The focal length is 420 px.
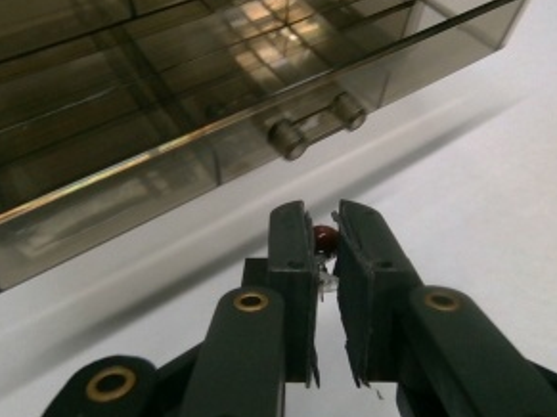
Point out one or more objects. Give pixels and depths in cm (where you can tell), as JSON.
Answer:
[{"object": "smoky transparent compartment box", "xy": [161, 98]}, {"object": "small dark-red bead", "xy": [326, 236], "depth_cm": 10.4}]

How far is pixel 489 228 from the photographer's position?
0.184 m

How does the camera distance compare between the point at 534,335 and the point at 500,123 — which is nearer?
the point at 534,335

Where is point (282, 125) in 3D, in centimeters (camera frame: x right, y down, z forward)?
(0.1, -2.6, 13.2)

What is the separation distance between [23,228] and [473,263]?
16.3 centimetres

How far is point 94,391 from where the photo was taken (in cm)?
5.6

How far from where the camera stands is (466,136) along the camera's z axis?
21.4 cm

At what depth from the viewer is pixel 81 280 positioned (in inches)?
6.45

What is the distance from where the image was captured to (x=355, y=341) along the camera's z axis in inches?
3.45

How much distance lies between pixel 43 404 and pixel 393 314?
0.127 metres

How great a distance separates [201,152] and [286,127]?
28 millimetres

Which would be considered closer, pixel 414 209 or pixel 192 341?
pixel 192 341

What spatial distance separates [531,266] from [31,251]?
185 millimetres

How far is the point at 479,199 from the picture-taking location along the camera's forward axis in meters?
0.192

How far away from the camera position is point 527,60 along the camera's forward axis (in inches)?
9.85

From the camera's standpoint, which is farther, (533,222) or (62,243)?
(533,222)

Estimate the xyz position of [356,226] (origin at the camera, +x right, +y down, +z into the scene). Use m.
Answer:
(0.018, 0.004, 0.095)

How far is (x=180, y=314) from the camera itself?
0.157 metres
